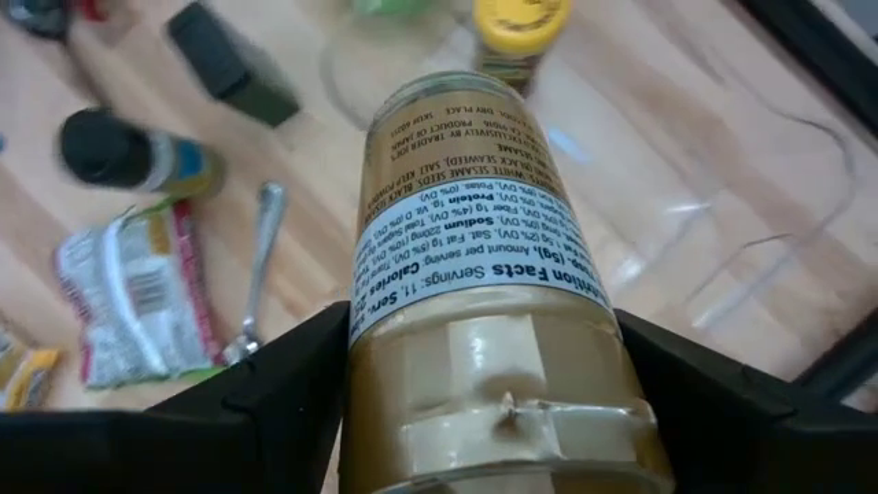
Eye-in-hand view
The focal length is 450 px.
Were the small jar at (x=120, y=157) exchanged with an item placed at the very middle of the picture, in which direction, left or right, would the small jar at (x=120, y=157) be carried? Right.
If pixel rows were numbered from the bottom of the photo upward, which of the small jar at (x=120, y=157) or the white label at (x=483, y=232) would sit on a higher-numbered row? The small jar.
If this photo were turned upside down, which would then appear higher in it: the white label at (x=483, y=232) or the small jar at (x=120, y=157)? The white label.
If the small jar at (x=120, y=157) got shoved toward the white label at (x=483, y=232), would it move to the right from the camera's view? Yes.
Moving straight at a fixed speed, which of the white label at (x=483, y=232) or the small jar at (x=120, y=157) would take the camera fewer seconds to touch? The white label.
